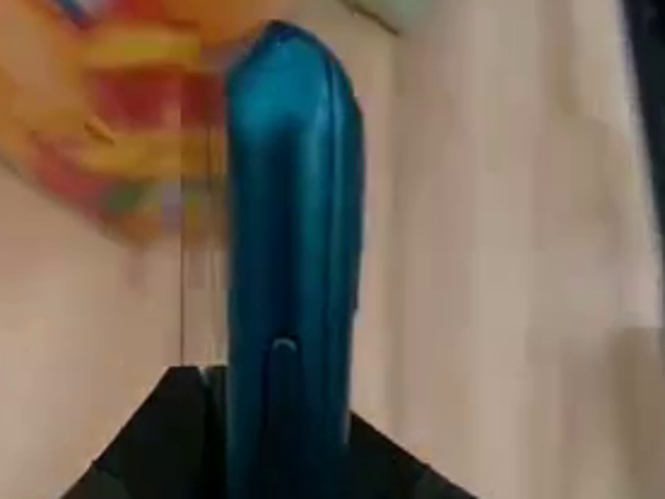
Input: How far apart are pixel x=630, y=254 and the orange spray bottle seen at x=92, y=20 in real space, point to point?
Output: Pixel x=630, y=254 and the orange spray bottle seen at x=92, y=20 are 0.293m apart.
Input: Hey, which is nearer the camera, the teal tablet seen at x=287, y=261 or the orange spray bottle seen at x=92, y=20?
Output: Of the teal tablet seen at x=287, y=261 and the orange spray bottle seen at x=92, y=20, the shallower in depth is the teal tablet.
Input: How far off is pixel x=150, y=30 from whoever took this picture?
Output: Pixel x=150, y=30 is at a depth of 0.206m.
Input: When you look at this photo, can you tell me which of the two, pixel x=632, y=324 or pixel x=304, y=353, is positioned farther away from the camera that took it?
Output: Given pixel x=632, y=324 and pixel x=304, y=353, the farther one from the lens is pixel x=632, y=324.
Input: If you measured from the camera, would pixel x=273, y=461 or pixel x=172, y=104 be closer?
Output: Pixel x=273, y=461 and pixel x=172, y=104 differ in depth, and the closer of them is pixel x=273, y=461.
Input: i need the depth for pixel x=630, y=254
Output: From the lens, pixel x=630, y=254 is about 0.408m away.
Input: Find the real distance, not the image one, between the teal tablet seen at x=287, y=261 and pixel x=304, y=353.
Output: The actual distance between the teal tablet seen at x=287, y=261 and pixel x=304, y=353 is close to 0.008m.
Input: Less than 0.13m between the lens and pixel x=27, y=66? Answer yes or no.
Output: no
